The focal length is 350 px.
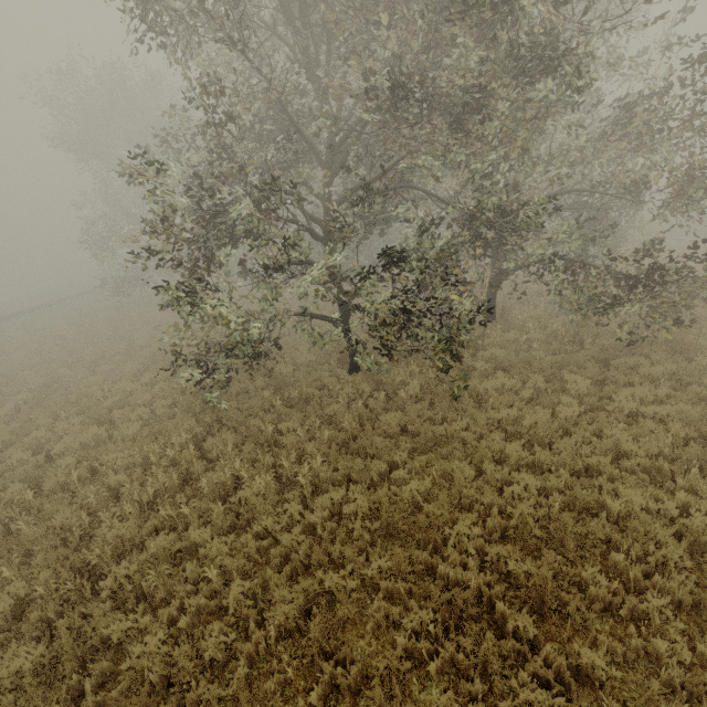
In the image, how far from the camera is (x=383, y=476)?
7.74 m

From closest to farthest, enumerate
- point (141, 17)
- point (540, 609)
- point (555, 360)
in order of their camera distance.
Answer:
point (540, 609)
point (141, 17)
point (555, 360)

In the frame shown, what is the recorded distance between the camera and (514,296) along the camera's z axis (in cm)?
1647

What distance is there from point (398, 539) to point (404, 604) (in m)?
1.11

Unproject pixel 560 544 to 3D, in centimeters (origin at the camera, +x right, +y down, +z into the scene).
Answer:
(328, 302, 560)

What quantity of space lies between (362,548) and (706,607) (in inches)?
183

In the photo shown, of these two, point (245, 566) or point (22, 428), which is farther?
point (22, 428)

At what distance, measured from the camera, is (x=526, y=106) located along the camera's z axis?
22.3ft

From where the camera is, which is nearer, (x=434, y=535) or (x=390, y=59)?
(x=434, y=535)

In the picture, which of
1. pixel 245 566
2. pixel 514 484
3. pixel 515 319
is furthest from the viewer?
pixel 515 319

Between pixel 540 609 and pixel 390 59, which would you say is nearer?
pixel 540 609

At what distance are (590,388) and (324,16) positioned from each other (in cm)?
1126

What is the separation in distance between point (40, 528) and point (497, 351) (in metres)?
12.5

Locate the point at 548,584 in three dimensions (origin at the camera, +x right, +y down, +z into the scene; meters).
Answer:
(2.64, 3.14, 4.79)

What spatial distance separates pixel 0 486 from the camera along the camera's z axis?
855 cm

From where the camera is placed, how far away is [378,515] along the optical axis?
6.36 meters

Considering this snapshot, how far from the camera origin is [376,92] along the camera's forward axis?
25.0 ft

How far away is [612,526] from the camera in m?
5.68

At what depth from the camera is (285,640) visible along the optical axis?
5047 millimetres

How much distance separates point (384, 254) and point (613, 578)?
627 cm

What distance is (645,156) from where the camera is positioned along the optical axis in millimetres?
8656

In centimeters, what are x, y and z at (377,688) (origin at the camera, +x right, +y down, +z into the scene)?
(28, 389, 410)
